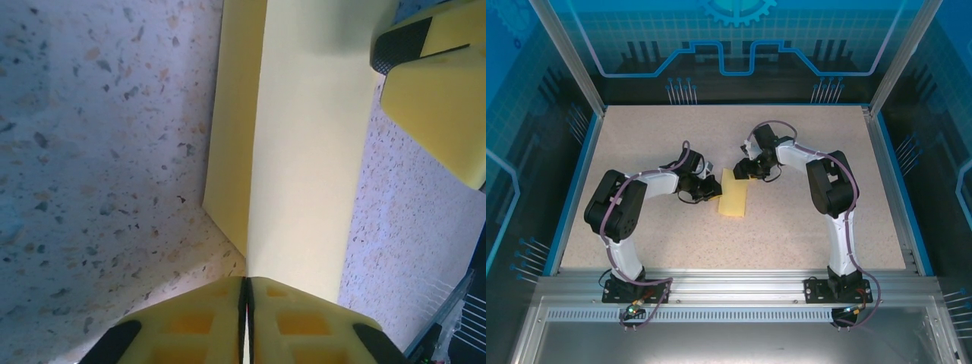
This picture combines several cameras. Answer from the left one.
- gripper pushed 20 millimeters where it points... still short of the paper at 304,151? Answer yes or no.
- Yes.
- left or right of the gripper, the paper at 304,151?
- Right.
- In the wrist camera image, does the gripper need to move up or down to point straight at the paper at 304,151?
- Up.
